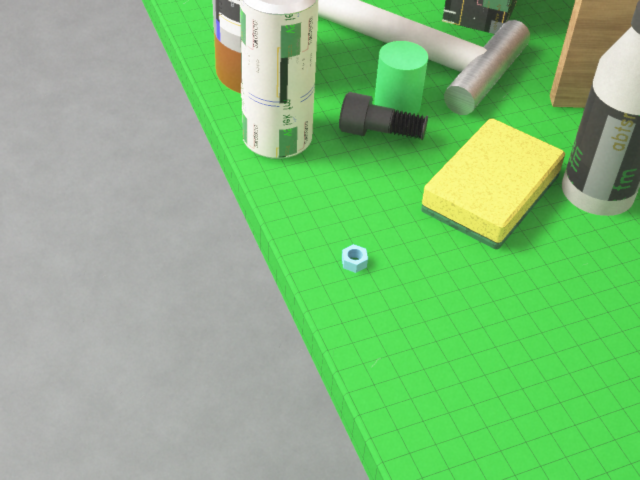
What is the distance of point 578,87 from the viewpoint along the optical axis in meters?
0.764

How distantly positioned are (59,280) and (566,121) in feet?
3.408

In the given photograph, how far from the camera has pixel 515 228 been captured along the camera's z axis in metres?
0.683

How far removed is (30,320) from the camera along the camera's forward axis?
152.6 cm

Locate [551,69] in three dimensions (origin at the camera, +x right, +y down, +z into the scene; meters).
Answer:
(0.196, -0.144, 0.818)

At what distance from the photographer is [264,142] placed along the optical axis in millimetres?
710

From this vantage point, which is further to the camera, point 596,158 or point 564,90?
point 564,90

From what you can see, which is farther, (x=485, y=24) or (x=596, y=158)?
(x=485, y=24)

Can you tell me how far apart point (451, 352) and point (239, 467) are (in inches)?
32.28

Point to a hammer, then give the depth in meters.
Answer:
(438, 47), 0.798 meters

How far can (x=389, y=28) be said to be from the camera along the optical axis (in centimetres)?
81.3

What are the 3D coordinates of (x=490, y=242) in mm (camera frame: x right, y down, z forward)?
(118, 2, 668)

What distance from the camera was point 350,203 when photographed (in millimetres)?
696

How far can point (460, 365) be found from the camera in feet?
1.973

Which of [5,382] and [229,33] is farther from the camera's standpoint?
[5,382]

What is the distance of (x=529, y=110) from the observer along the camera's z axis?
30.64 inches

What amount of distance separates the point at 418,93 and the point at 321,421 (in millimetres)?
773

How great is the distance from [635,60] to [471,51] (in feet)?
0.640

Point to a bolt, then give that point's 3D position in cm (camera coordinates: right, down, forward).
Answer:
(378, 118), at (4.4, -9.2, 72.9)
